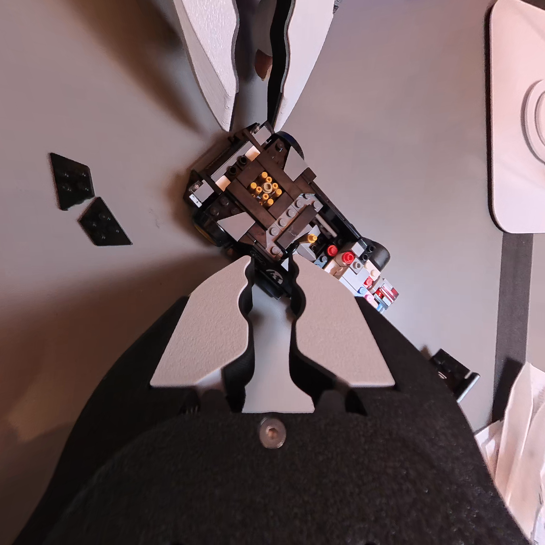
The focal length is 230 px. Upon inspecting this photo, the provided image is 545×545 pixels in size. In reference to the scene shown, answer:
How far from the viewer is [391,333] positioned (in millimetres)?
78

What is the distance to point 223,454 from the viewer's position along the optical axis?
0.152ft

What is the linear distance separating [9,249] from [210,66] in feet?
0.456

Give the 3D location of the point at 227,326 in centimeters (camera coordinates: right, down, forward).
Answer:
(-1.6, 1.9, 8.1)

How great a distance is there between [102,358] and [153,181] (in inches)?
4.33

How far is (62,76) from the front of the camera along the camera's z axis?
0.414ft

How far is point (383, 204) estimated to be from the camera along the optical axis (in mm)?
190

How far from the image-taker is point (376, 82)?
0.185m

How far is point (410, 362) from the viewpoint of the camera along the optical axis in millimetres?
69

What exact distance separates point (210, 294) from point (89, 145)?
119mm

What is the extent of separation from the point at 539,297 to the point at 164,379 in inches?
14.62

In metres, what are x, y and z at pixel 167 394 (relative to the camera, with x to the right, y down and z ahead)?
(-0.028, 0.032, 0.061)

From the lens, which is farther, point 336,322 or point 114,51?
point 114,51

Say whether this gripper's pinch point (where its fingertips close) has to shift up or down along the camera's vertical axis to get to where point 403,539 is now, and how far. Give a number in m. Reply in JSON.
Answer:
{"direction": "down", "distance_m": 0.051}

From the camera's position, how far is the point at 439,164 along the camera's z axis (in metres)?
0.206

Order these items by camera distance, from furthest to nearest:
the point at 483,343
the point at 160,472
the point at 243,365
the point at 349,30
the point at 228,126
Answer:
the point at 483,343 > the point at 349,30 > the point at 228,126 > the point at 243,365 > the point at 160,472

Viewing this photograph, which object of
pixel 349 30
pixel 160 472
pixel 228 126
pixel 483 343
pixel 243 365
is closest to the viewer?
pixel 160 472

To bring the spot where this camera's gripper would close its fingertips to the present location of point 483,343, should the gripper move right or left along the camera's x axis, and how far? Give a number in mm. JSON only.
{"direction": "right", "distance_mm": 209}

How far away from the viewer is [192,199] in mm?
124

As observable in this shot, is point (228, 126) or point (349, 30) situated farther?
point (349, 30)

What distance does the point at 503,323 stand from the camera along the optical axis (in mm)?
234

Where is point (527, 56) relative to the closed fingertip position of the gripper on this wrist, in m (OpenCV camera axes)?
(0.257, -0.209, 0.086)

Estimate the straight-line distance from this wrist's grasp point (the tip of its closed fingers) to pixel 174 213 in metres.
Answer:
0.068

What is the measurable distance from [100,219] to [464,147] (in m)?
0.303

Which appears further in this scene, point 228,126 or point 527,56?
point 527,56

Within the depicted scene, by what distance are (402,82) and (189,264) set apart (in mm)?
229

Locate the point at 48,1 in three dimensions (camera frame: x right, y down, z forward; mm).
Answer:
(-121, -147, 124)
